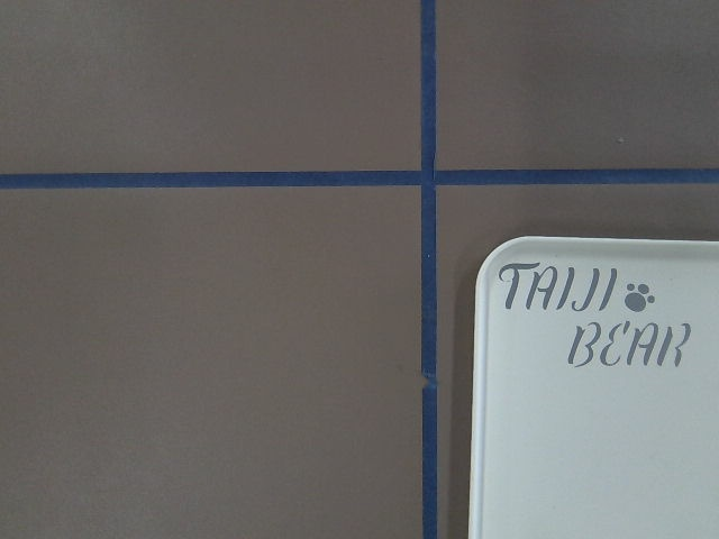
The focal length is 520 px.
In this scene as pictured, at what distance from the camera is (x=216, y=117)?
34.9cm

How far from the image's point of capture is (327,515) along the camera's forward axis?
1.166 feet

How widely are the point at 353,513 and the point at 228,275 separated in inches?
7.18

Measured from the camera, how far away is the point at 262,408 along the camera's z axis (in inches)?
13.95

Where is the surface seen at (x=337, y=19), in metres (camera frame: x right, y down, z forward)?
(-0.015, -0.168, 0.346)

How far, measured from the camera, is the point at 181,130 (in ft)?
1.146

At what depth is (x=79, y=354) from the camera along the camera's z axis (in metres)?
0.355

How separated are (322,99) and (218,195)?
9.5cm

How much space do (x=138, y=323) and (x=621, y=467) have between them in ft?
1.115

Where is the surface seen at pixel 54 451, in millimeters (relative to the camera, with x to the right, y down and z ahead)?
(-209, 123, 356)

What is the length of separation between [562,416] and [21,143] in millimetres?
407

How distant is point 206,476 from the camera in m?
0.356

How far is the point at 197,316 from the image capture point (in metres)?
0.353

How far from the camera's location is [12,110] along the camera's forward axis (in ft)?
1.149

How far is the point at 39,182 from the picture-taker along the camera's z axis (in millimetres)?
352

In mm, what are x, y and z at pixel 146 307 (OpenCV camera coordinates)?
(-144, 23, 353)

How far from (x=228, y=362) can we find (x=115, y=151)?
16.1cm

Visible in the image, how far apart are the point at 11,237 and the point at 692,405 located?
0.473m
